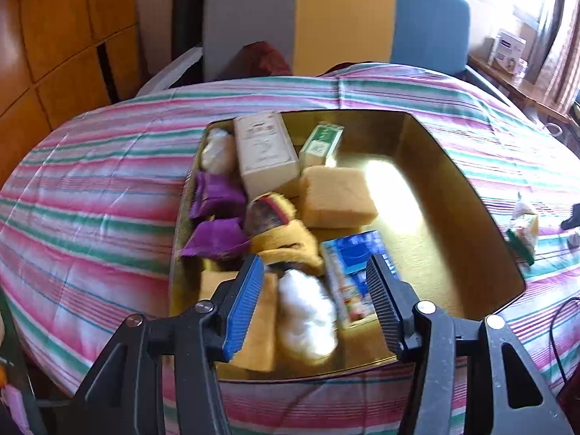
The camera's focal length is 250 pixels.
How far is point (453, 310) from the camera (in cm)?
18.7
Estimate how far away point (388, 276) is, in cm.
9.5
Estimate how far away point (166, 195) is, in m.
0.267
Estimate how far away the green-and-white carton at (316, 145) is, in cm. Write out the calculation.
Real size ≈ 3.6 cm
Endpoints: (305, 141), (334, 153)
Size in pixels = √((334 − 305)² + (153 − 141)²) = 31 px
Distance = focal length × real size ÷ size in pixels = 250 × 3.6 ÷ 31 = 29.0 cm
